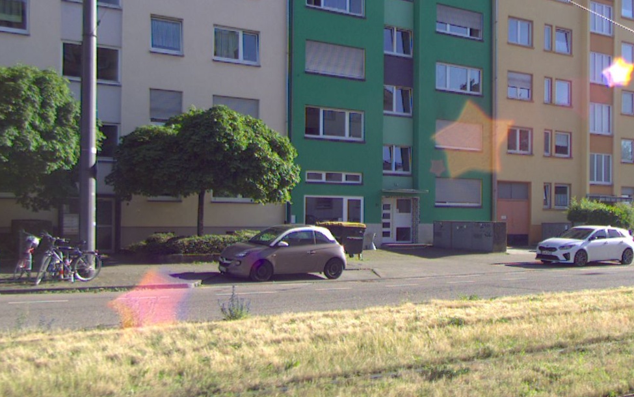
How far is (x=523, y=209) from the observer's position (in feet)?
115

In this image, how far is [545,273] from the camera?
17991 mm

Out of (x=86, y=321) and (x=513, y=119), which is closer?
(x=86, y=321)

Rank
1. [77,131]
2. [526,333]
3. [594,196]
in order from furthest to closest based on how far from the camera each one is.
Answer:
[594,196]
[77,131]
[526,333]

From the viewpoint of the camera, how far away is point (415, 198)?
31.4m

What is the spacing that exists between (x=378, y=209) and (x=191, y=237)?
11.6 m

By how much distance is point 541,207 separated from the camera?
35372mm

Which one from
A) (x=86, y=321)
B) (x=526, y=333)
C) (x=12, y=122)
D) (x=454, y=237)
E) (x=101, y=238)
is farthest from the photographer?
(x=454, y=237)

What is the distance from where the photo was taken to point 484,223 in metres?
27.5

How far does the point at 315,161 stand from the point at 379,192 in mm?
3771

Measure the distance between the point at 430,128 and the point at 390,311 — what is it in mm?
24187

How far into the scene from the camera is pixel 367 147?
98.6 ft

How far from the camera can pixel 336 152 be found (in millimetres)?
29227

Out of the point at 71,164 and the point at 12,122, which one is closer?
the point at 12,122

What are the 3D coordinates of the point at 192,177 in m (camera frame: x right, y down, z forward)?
(-3.85, -0.62, 20.20)

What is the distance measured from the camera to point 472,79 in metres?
33.7

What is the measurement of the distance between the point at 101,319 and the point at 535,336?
20.8 ft

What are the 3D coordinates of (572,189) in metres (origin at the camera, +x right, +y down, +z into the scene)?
(14.87, -0.52, 36.61)

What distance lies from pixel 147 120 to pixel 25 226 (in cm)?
510

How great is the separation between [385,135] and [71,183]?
51.4ft

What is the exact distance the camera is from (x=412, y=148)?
31507 mm

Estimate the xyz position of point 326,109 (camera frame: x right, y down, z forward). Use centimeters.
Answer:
(52, -447, 3359)

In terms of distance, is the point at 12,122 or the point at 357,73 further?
the point at 357,73
